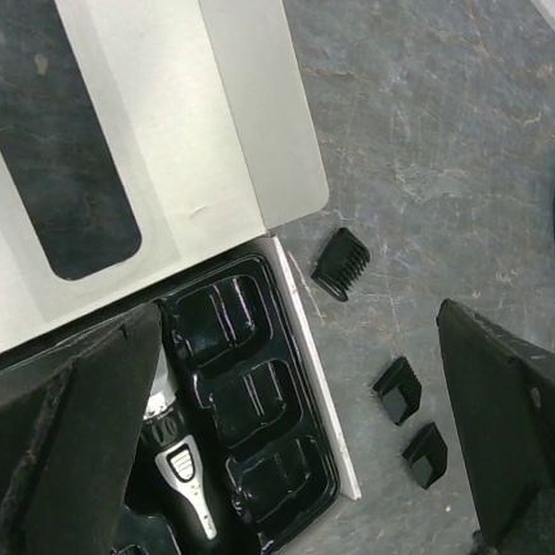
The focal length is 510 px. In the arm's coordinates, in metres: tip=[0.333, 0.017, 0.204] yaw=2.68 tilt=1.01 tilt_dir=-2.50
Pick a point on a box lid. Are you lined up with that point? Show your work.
Box lid: pixel (175, 25)
Spot straight below the gripper: (148, 279)
Offset right in the image ≈ 0.013 m
Offset up in the image ≈ 0.131 m
Image right, in the arm's axes = (cos(yaw), sin(yaw)) = (cos(2.68), sin(2.68)) = (-0.895, 0.445)
Image up, in the arm's axes = (-sin(yaw), cos(yaw)) = (-0.445, -0.895)
Move = offset right × image right + offset up × image up = 0.013 × (-0.895, 0.445) + 0.131 × (-0.445, -0.895) = (-0.070, -0.111) m
New position = tip + move = (0.333, 0.017) + (-0.070, -0.111) = (0.263, -0.094) m
Length of the move = √((-0.070)² + (-0.111)²) = 0.131 m
Lined up (within 0.02 m)? 0.131 ≥ 0.02, so no
